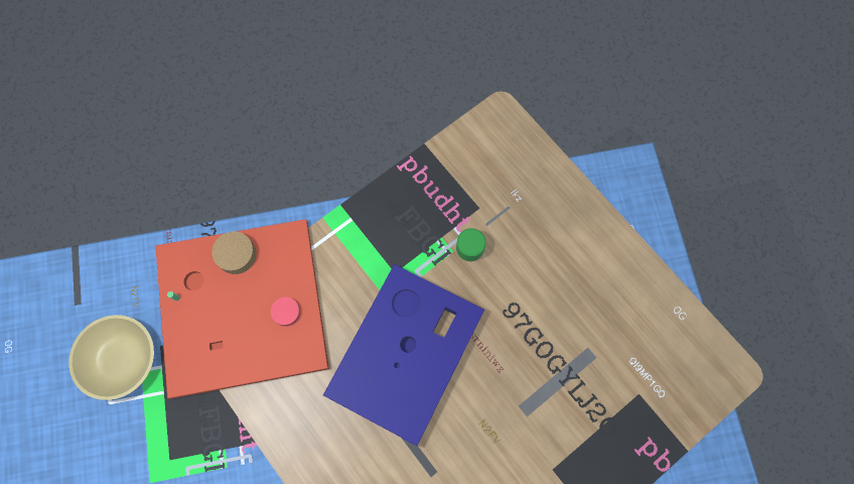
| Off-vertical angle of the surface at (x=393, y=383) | 90° |
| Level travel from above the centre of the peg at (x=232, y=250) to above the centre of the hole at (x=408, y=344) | 0.19 m |
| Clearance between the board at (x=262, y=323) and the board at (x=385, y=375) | 0.01 m |
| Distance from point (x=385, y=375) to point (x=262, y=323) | 0.13 m |
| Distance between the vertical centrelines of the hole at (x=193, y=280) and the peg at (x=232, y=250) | 0.05 m |
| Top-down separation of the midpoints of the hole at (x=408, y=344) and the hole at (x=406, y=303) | 0.04 m |
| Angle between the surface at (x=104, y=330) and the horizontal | 52° |
